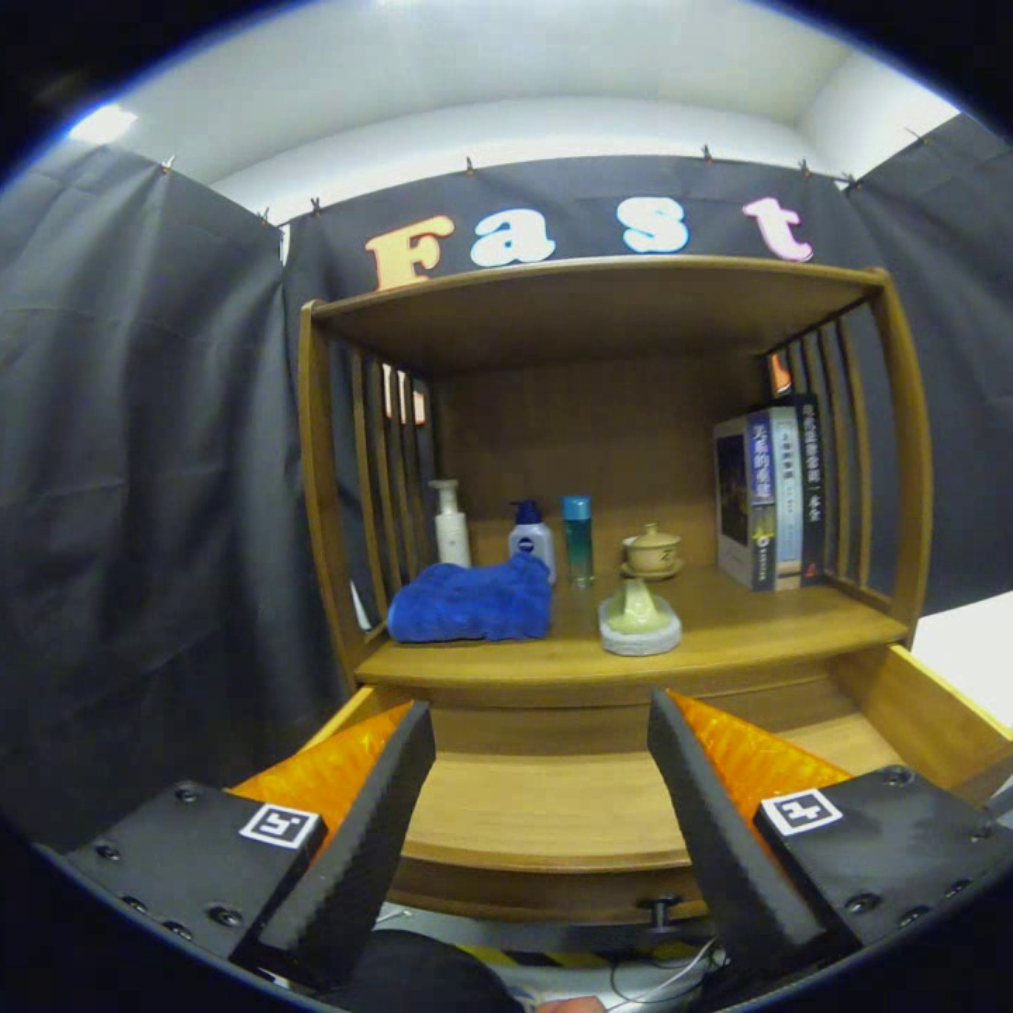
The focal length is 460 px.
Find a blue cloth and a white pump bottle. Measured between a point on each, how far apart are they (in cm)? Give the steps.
Blue cloth: at (472, 602), depth ≈ 43.7 cm
White pump bottle: at (450, 525), depth ≈ 63.4 cm
Gap across the image ≈ 10.2 cm
Depth gap = 63.4 - 43.7 = 19.7 cm
Total distance = sqrt(gap across the image^2 + depth gap^2) = sqrt(10.2^2 + 19.7^2) = 22.2 cm
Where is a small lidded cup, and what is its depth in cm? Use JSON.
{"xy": [653, 550], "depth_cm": 61.4}
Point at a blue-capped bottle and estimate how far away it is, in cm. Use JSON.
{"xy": [532, 536], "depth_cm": 63.4}
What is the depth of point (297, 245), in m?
1.174
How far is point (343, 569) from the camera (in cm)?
39.3
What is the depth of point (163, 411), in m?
0.747
